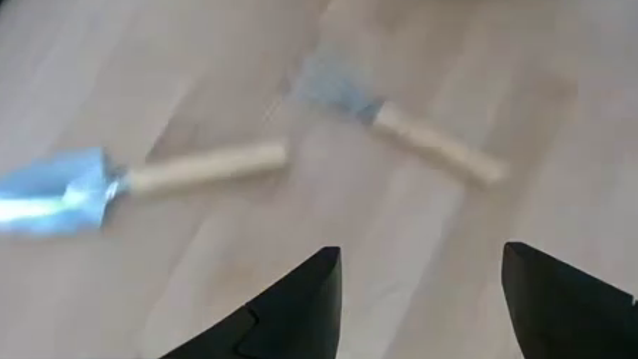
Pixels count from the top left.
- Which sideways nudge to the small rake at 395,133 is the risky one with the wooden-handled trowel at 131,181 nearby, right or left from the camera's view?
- left
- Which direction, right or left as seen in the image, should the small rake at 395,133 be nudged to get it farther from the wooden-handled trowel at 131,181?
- right
